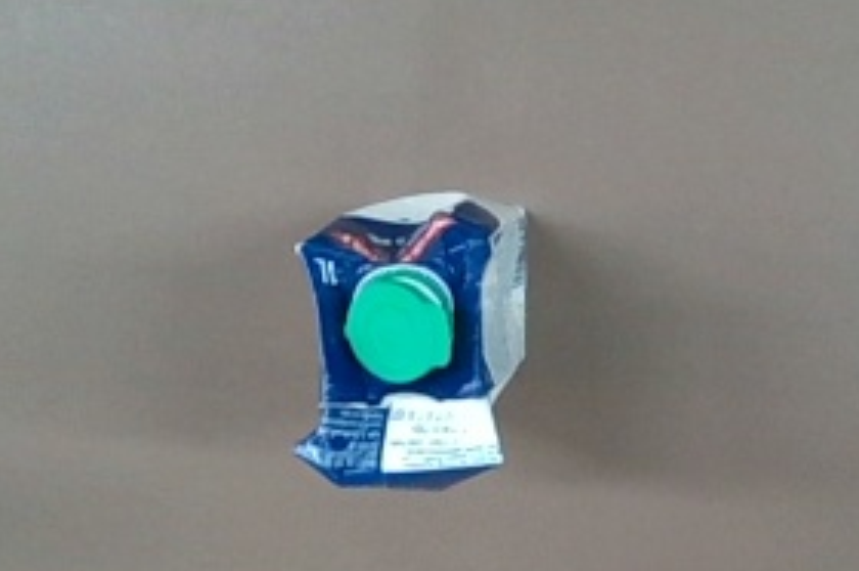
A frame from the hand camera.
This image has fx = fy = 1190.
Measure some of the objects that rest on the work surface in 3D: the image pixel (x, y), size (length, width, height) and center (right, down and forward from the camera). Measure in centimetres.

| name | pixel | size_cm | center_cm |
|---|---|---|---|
| blue milk carton | [418, 299] | [8.3, 6.2, 20.2] | [0.4, 0.7, 44.8] |

